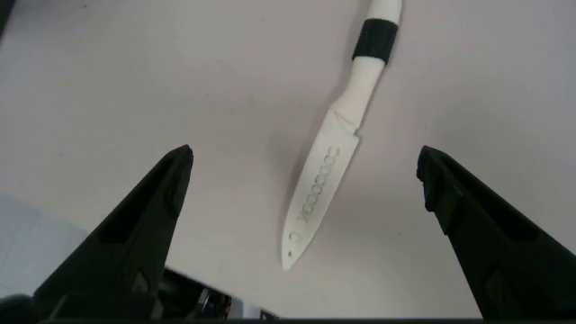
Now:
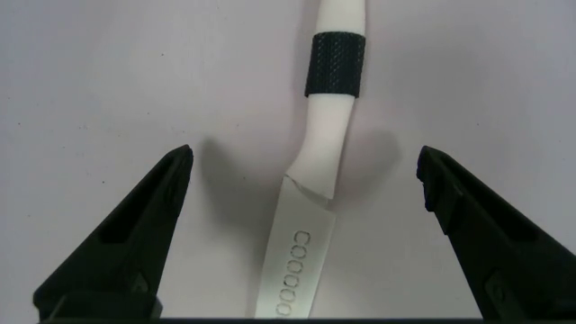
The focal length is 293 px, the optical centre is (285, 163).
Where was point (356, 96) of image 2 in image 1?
[386, 63]
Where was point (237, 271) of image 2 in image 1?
[284, 171]
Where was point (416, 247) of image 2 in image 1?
[412, 176]
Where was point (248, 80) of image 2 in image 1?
[316, 43]
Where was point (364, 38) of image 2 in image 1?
[397, 25]
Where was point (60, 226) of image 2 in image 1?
[174, 120]
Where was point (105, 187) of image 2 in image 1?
[209, 99]
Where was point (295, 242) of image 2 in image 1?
[329, 155]
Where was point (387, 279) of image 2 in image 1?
[388, 196]
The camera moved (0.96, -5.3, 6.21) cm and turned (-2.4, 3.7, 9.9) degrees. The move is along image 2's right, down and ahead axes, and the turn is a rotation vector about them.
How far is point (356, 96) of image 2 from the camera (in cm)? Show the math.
Same point in image 1: (386, 63)
Lens distortion: small
Without the rotation = (386, 63) rotated by (2.4, -3.7, -9.9) degrees = (347, 37)
Disparity in y = 37 − 96 = -59 px
Pixels from centre = 37 − 163 = -126 px
Depth = (focal length × move down − pixels from centre × move ahead) ÷ disparity = (293 × (-5.3) − (-126) × 6.21) ÷ (-59) = (-1552.9 − (-782.46)) ÷ (-59) = -770.44 ÷ (-59) = 13.1 cm
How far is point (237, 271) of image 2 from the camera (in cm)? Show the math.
Same point in image 1: (284, 171)
Lens distortion: small
Without the rotation = (284, 171) rotated by (2.4, -3.7, -9.9) degrees = (265, 160)
Disparity in y = 160 − 271 = -111 px
Pixels from centre = 160 − 163 = -3 px
Depth = (focal length × move down − pixels from centre × move ahead) ÷ disparity = (293 × (-5.3) − (-3) × 6.21) ÷ (-111) = (-1552.9 − (-18.63)) ÷ (-111) = -1534.27 ÷ (-111) = 13.8 cm
